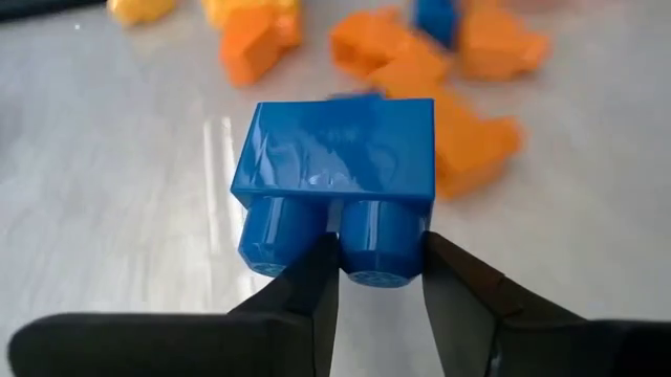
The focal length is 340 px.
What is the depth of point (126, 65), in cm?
30.3
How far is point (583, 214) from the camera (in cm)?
19.4
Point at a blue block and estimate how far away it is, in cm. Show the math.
Location: (334, 183)
Edges: (232, 185), (434, 194)
Size in pixels = √((434 − 232)² + (194 − 185)²) = 202 px
Real size ≈ 6.2 cm
Depth = focal length × real size ÷ size in pixels = 340 × 6.2 ÷ 202 = 10.4 cm
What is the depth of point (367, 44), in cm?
24.3
